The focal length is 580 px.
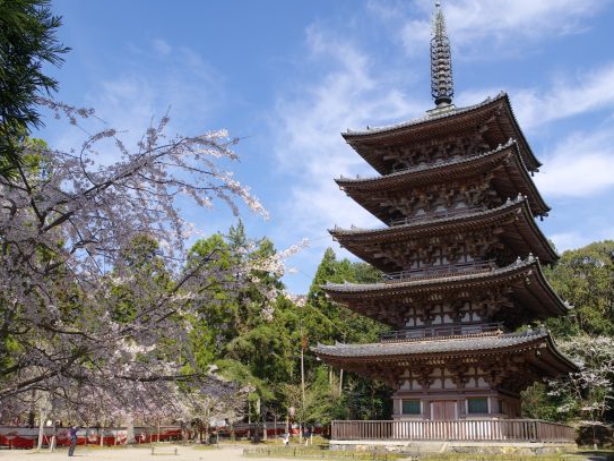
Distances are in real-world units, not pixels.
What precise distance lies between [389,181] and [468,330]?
7422 millimetres

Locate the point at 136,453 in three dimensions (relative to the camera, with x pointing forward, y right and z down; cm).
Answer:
(3234, -960, 1253)

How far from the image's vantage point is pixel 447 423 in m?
22.1

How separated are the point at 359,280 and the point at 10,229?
58425 millimetres

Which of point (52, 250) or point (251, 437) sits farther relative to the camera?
point (251, 437)

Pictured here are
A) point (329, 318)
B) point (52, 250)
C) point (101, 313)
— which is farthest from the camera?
point (329, 318)

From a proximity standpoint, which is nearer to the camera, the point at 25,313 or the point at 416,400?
the point at 25,313

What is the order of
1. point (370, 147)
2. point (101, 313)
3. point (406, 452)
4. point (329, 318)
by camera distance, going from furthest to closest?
point (329, 318)
point (370, 147)
point (406, 452)
point (101, 313)

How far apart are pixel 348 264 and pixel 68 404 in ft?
170

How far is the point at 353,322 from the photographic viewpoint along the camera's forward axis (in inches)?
2050

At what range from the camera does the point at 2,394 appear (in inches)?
211

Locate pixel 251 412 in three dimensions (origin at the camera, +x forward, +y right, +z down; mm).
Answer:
(48456, -4659, 15317)

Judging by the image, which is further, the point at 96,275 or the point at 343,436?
the point at 343,436

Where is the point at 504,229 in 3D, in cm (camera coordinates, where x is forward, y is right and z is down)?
(2387, 817, -5)

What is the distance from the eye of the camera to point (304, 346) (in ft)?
151

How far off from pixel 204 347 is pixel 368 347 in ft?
57.4

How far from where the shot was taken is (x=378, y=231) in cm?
2538

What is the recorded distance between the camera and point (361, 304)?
26.1 metres

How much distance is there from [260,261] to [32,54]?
3.26 metres

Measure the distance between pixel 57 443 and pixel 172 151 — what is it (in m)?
39.3

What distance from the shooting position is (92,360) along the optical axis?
18.3ft

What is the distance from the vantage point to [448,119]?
25746 millimetres

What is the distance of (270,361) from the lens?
4554 cm
